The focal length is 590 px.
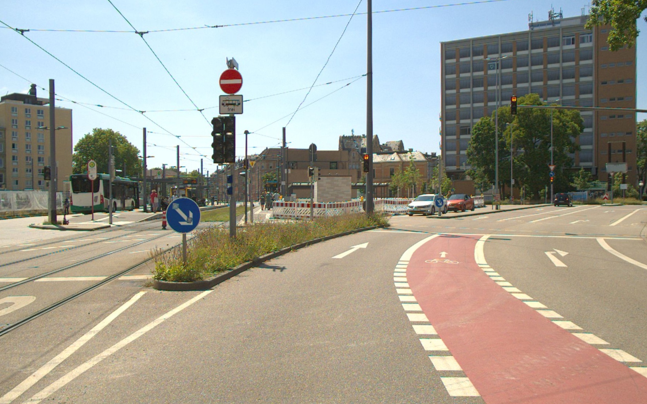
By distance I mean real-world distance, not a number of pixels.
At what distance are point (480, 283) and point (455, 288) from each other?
0.87 m

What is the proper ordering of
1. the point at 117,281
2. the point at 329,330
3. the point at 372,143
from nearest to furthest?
the point at 329,330
the point at 117,281
the point at 372,143

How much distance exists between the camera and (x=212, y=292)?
31.0ft

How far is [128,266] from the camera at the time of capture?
1314 centimetres

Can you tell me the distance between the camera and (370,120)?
27814 millimetres

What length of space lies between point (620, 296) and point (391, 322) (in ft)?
15.0

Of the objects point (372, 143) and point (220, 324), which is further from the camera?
point (372, 143)

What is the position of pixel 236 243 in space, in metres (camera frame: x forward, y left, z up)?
(12.12, 1.78, -0.81)

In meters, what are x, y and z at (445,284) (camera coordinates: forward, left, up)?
(10.55, -2.19, -1.41)

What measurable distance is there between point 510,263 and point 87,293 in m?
9.49

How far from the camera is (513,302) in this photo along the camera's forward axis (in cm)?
877

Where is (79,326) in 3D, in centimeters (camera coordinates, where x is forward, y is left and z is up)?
(704, 290, -141)

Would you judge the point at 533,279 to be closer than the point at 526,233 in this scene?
Yes

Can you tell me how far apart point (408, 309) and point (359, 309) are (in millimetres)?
695

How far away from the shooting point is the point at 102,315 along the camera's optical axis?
756cm

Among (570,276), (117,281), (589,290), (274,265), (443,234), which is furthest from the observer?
(443,234)

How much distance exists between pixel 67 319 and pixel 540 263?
1073 centimetres

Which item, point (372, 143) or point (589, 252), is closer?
point (589, 252)

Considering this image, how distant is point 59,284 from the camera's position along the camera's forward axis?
1036 cm

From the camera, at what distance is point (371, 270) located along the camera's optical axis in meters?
12.4

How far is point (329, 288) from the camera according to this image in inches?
392

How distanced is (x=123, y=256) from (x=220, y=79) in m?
5.18

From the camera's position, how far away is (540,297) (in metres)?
9.33
